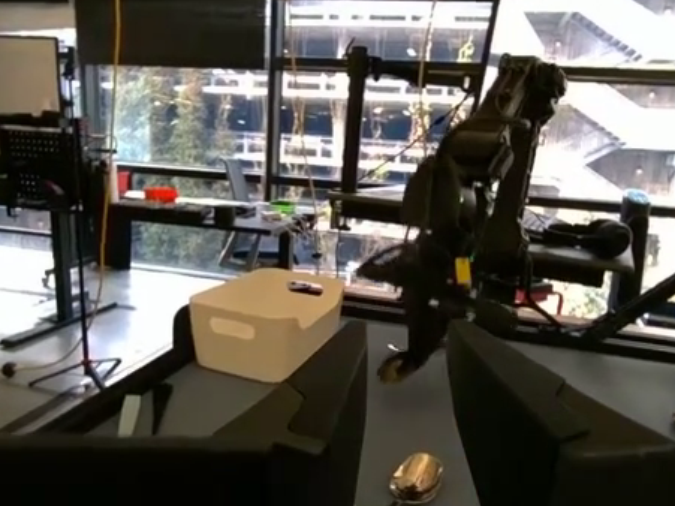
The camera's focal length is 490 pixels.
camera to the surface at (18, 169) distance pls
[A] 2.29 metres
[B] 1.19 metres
[A] 2.29 metres
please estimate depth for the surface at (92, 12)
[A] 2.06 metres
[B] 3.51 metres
[B] 3.51 metres
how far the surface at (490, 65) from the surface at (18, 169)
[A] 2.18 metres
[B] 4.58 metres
[A] 2.18 metres
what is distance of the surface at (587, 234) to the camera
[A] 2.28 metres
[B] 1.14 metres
[B] 1.14 metres
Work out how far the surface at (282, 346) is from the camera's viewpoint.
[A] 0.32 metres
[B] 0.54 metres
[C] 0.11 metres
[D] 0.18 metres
[B] 0.54 metres
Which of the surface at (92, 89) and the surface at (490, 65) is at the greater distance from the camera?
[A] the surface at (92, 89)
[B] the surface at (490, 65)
[A] the surface at (92, 89)
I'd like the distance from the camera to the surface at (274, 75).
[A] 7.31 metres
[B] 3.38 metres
[B] 3.38 metres
